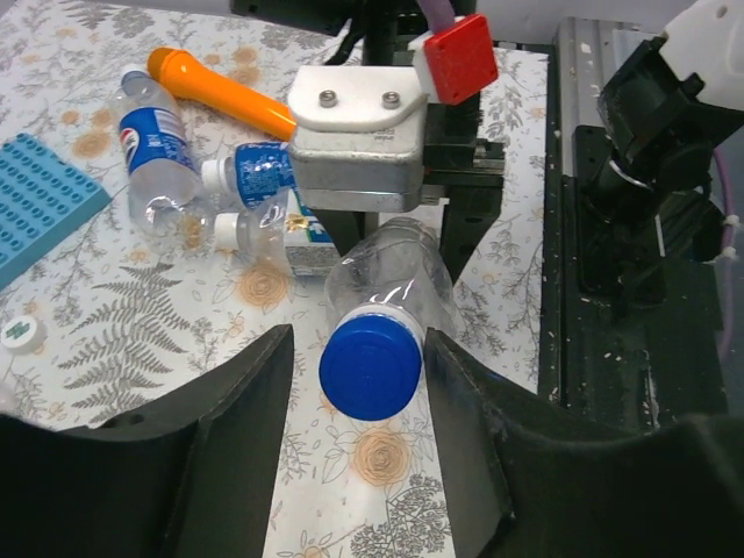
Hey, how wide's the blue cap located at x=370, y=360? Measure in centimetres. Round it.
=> approximately 3 centimetres
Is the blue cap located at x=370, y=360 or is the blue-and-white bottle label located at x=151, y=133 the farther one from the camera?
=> the blue-and-white bottle label
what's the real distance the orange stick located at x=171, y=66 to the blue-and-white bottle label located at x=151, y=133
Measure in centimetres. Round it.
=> approximately 12 centimetres
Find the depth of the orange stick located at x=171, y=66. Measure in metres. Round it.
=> approximately 0.47 metres
